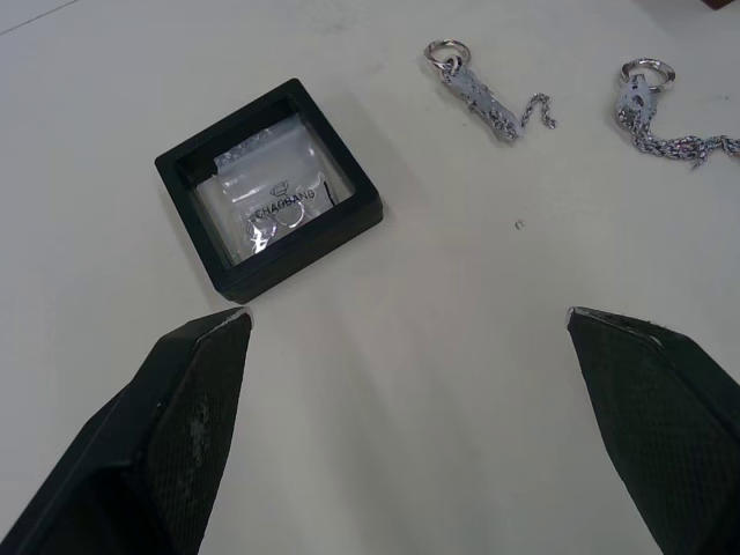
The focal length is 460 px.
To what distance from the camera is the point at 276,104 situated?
0.19 metres

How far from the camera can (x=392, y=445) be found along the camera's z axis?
152 mm

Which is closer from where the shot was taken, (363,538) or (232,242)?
(363,538)

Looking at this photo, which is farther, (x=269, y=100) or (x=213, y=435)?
(x=269, y=100)

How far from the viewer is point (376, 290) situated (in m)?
0.17

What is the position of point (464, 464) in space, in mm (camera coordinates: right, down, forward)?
(31, 60, 146)

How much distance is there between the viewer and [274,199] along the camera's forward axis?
7.46 inches

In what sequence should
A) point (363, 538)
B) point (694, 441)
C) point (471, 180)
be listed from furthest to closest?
point (471, 180), point (363, 538), point (694, 441)

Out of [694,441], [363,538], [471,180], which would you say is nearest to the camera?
[694,441]

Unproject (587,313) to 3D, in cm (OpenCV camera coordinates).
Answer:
(4.6, 0.8, 9.5)

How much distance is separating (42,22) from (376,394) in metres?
0.28

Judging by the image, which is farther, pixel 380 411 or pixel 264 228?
pixel 264 228

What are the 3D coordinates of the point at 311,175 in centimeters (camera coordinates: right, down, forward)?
(-2.4, -4.2, 19.1)

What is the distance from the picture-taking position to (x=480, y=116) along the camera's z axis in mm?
190

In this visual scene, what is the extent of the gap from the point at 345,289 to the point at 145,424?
0.385ft

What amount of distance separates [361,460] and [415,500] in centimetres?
2.1

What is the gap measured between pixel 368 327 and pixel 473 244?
0.05 m

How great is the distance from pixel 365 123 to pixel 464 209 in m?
0.06

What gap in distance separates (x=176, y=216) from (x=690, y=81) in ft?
0.71

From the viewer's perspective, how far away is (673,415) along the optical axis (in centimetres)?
6.7

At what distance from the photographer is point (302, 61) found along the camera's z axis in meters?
0.21

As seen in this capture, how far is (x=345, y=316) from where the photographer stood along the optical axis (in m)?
0.17

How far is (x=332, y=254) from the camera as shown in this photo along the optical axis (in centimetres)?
17.9
